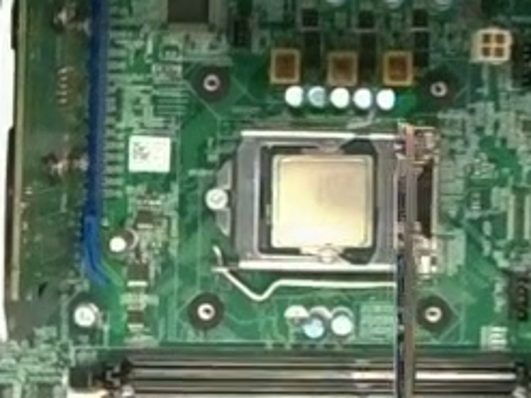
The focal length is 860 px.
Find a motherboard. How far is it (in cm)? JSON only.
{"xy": [142, 76], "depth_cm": 27.9}
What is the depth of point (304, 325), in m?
0.277
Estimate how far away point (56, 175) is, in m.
0.231
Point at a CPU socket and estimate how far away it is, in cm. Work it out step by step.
Position in the image: (314, 194)
Opposite edges: (307, 132), (307, 269)
Size in pixels = 269 - 132 = 137 px
Actual size ≈ 4.5 cm
Depth = focal length × actual size / size in pixels = 860 × 4.5 / 137 = 28.2 cm
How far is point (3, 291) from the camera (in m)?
0.207
